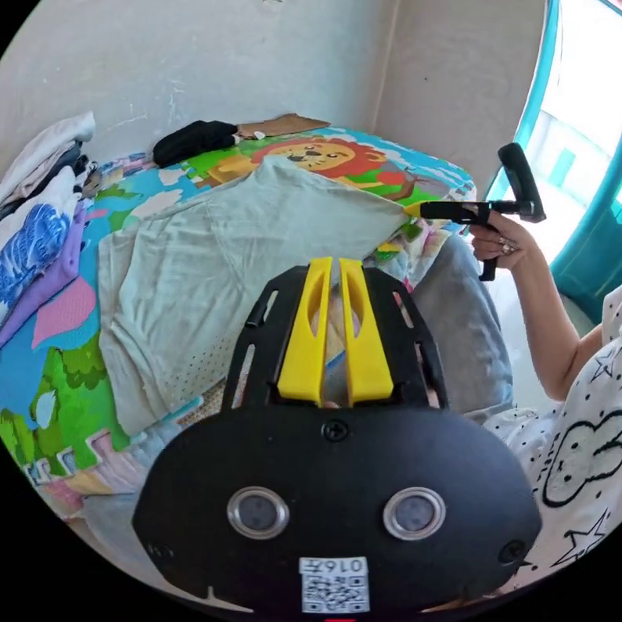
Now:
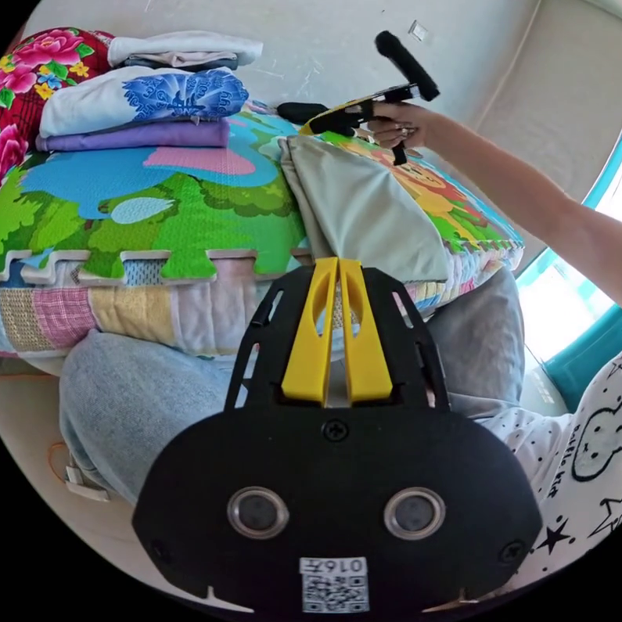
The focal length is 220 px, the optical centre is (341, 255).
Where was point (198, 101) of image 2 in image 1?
[27, 264]
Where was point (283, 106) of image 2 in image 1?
[158, 145]
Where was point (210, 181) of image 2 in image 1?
[66, 348]
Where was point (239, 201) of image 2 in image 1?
[85, 367]
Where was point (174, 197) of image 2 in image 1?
[53, 386]
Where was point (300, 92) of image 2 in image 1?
[172, 119]
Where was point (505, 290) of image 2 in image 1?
[458, 272]
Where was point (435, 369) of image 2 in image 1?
on the gripper
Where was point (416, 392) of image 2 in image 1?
on the gripper
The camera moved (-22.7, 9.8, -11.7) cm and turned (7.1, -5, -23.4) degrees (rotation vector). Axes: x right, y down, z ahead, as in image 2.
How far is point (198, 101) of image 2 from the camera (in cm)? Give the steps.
In image 1: (27, 264)
Lens distortion: too large to triangulate
Estimated depth ≈ 28.1 cm
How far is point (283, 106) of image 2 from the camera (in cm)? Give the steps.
In image 1: (158, 145)
Lens distortion: too large to triangulate
Estimated depth ≈ 96.0 cm
